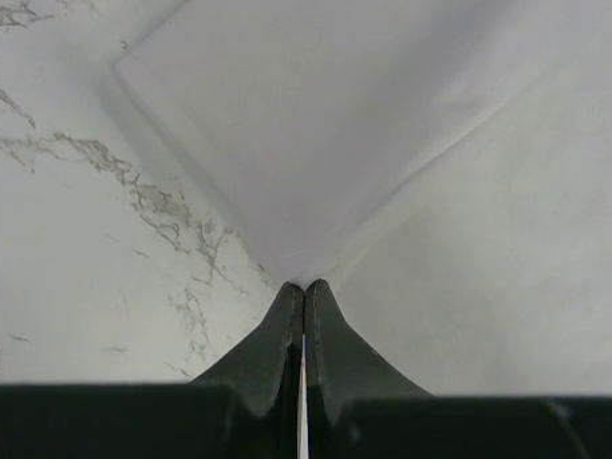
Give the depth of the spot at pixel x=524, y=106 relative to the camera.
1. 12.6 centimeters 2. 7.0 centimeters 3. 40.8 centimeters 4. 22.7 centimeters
4. 22.7 centimeters
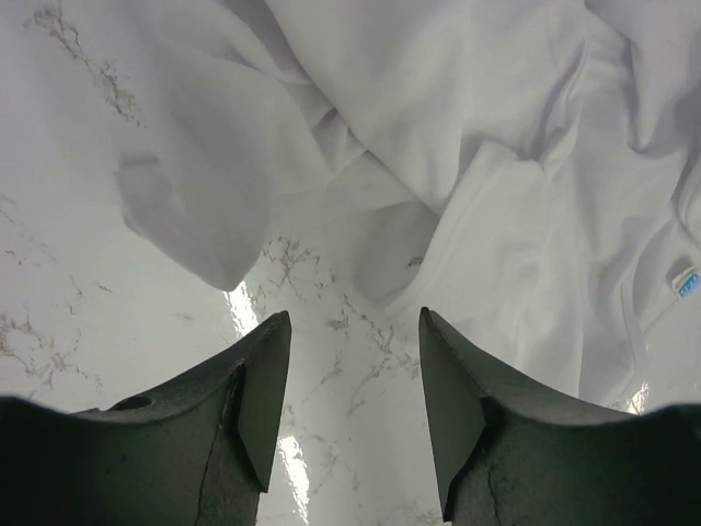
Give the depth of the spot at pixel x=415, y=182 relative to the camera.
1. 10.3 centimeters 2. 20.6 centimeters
2. 20.6 centimeters
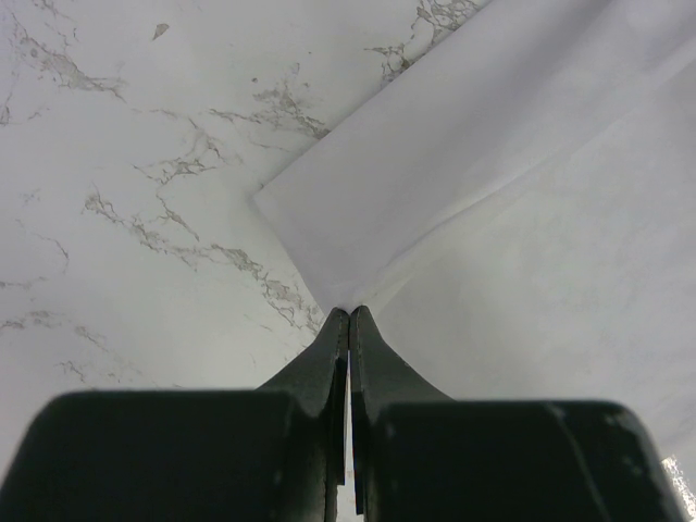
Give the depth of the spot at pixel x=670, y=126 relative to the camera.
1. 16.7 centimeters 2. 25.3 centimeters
2. 25.3 centimeters
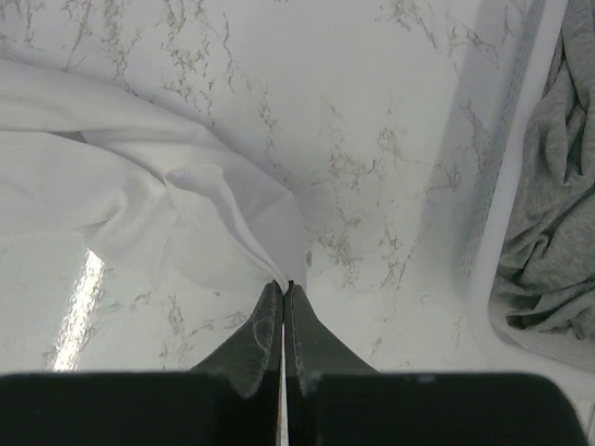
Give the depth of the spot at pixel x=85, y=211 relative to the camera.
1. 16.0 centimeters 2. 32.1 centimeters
2. 32.1 centimeters
